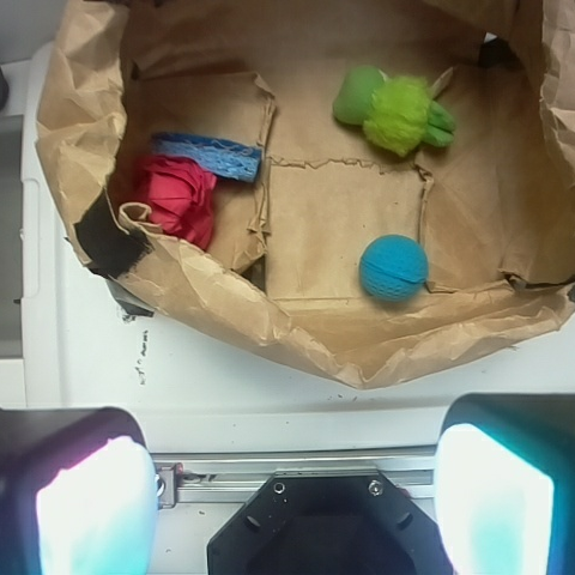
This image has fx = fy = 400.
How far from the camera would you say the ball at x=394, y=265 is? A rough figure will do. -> ~22 cm
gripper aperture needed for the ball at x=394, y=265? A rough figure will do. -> ~4 cm
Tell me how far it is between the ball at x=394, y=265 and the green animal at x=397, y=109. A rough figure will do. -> ~9 cm
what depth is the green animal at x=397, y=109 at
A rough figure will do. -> ~22 cm
